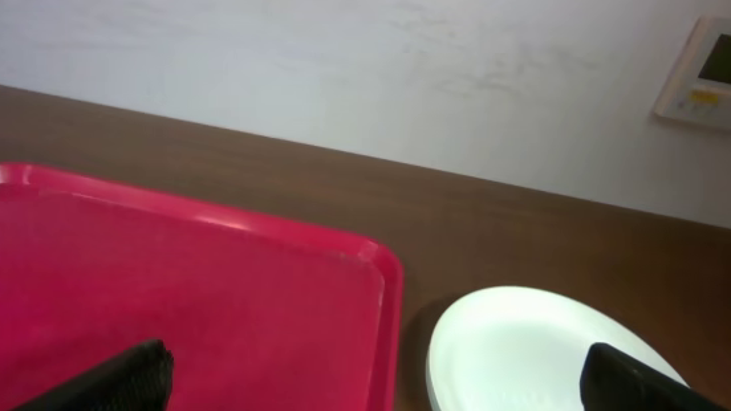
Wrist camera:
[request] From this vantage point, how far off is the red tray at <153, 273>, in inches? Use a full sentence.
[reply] From where the picture was taken, the red tray at <153, 273> is about 13.5 in away.
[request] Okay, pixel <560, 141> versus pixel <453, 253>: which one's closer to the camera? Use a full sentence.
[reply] In the depth comparison of pixel <560, 141> and pixel <453, 253>, the closer one is pixel <453, 253>.
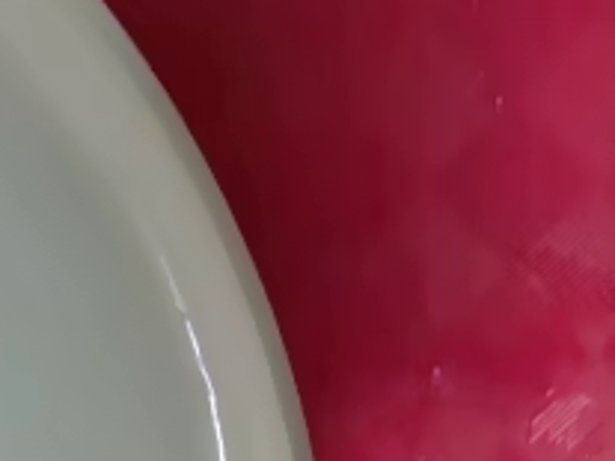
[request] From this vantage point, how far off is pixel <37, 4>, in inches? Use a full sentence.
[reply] From where the picture was taken, pixel <37, 4> is about 4.1 in away.
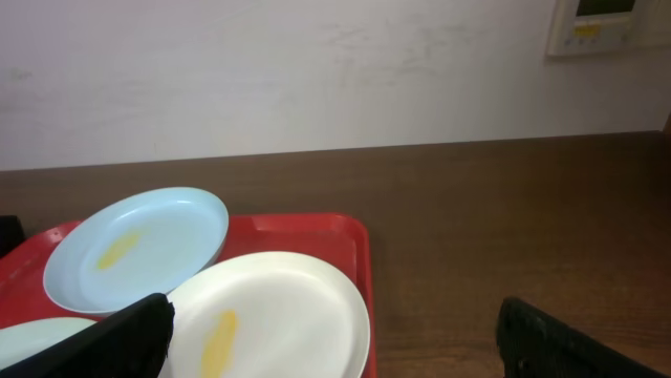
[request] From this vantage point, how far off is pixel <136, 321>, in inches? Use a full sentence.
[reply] From where the picture was taken, pixel <136, 321> is about 3.1 in away.
